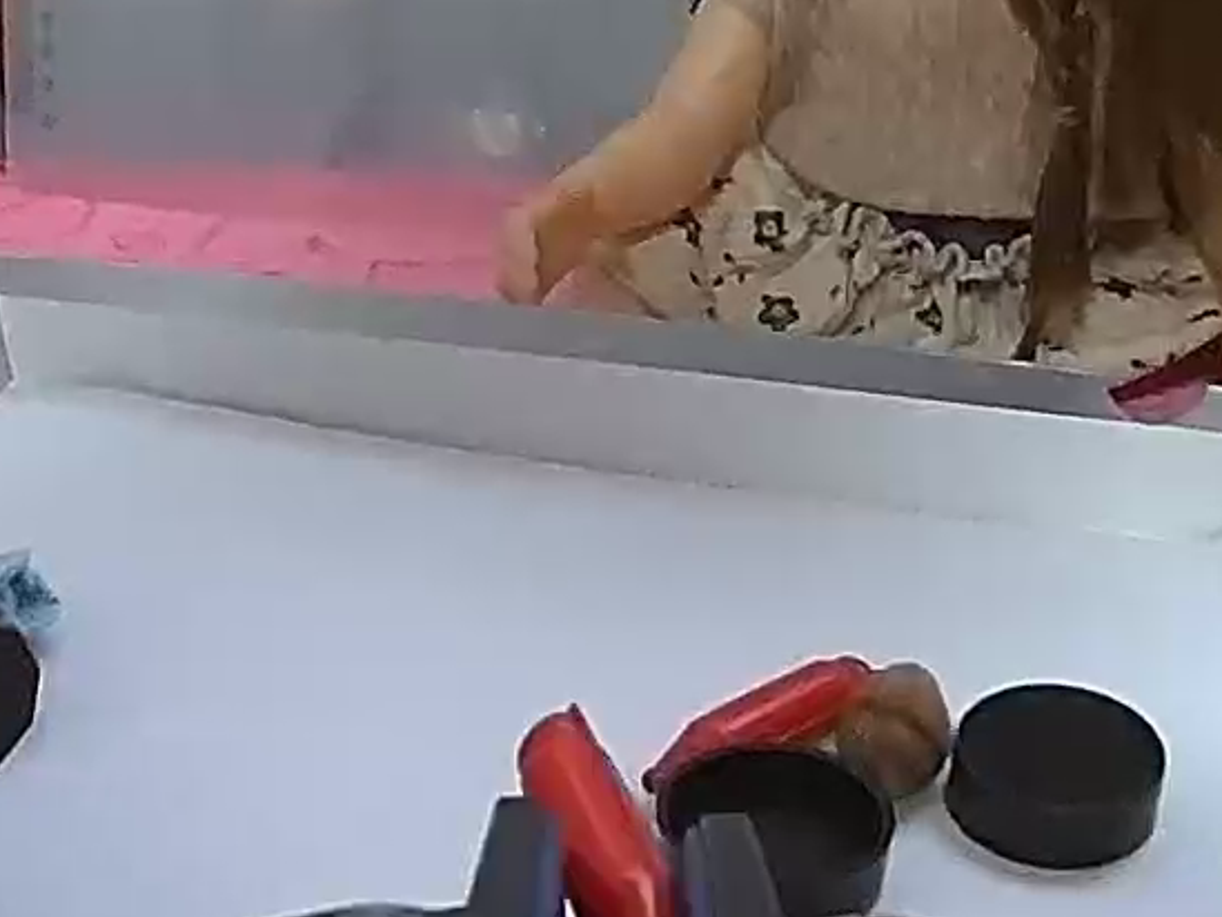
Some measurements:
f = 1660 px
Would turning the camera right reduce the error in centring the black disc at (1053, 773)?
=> yes
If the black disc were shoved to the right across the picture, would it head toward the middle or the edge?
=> the edge
